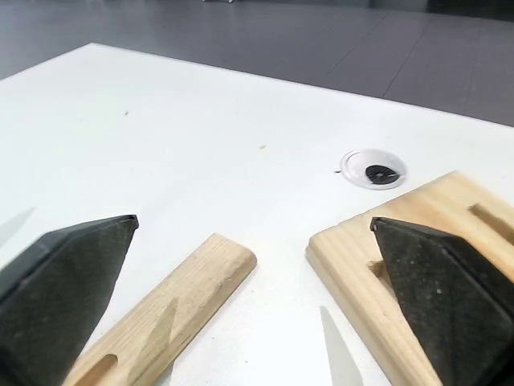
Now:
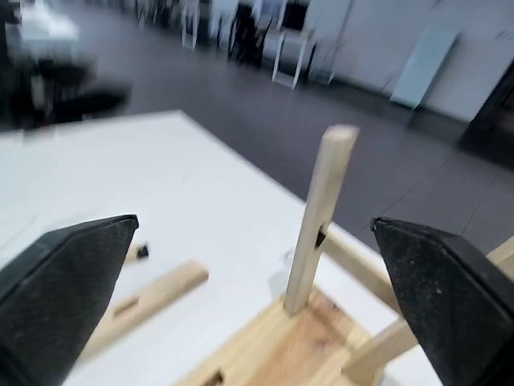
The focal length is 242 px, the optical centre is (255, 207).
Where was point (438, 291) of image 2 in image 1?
on the gripper
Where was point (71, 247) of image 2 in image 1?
on the gripper
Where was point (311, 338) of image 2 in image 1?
hidden
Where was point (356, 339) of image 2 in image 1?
out of view
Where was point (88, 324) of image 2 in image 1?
on the gripper
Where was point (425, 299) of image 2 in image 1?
on the gripper
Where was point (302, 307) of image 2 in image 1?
hidden
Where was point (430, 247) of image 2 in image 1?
on the gripper
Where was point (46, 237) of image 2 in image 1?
on the gripper
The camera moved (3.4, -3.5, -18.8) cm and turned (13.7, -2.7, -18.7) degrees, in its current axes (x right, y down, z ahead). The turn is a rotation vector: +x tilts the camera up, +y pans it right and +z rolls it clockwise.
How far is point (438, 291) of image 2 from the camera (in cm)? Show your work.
Same point in image 1: it moves with the camera, so can't triangulate
Depth ≈ 6.4 cm
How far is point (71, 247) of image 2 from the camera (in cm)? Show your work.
Same point in image 1: it moves with the camera, so can't triangulate
Depth ≈ 6.4 cm
